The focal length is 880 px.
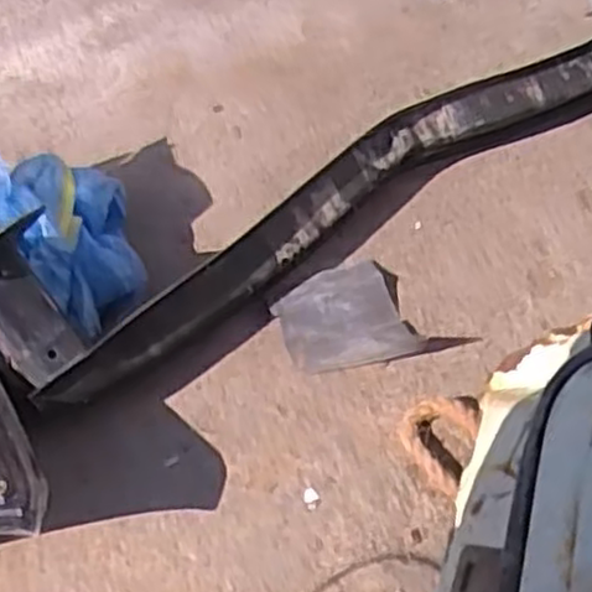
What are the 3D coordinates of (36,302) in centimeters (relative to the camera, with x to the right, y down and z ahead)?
(-26.9, 0.7, 93.8)

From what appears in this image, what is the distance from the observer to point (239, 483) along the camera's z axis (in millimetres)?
944

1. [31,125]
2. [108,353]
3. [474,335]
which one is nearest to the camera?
[108,353]

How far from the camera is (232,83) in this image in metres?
1.373

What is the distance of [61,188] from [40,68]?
447 mm

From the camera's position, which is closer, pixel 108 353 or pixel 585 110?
pixel 108 353

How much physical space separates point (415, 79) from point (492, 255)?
421 mm

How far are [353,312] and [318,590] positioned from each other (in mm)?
343

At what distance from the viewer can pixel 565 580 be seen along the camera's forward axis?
560mm

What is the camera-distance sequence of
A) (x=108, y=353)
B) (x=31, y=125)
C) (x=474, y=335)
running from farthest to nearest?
(x=31, y=125), (x=474, y=335), (x=108, y=353)

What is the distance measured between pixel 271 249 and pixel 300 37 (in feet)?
1.912

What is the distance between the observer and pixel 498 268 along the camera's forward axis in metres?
1.108

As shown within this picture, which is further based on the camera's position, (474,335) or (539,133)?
(539,133)

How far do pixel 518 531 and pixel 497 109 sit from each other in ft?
2.377

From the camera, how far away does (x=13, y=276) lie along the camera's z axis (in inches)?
36.92

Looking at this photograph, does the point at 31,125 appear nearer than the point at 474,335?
No

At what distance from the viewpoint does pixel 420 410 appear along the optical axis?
0.968m

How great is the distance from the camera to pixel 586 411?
59.3 cm

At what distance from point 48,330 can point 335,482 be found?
33.8 cm

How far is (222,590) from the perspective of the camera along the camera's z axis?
88.2 centimetres

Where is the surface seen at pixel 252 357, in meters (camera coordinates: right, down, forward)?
(-0.051, 0.073, 1.053)

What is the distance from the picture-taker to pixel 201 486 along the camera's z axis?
37.16 inches

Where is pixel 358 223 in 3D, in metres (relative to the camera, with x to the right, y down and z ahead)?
(0.083, -0.096, 1.155)
